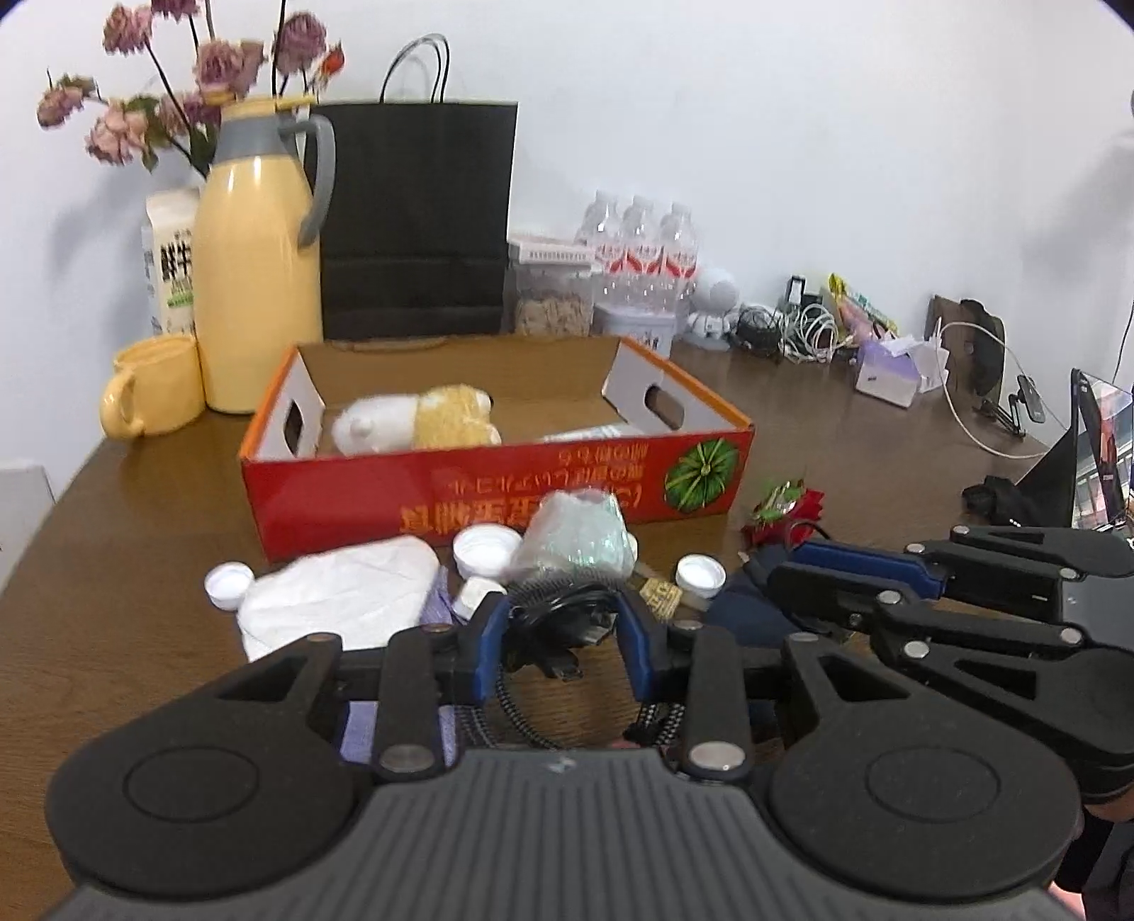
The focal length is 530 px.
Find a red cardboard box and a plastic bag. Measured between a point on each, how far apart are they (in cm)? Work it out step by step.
Red cardboard box: pixel (312, 496), depth: about 26.5 cm
Plastic bag: pixel (576, 532), depth: about 25.5 cm
Gap across the image: about 14.3 cm
Depth gap = 26.5 - 25.5 = 1.0 cm
Straight-line distance = sqrt(gap across the image^2 + depth gap^2) = sqrt(14.3^2 + 1.0^2) = 14.3 cm
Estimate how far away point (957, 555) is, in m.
0.142
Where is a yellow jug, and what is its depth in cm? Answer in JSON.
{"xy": [257, 305], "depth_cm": 41.2}
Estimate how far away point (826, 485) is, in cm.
44.1
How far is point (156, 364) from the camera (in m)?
0.373
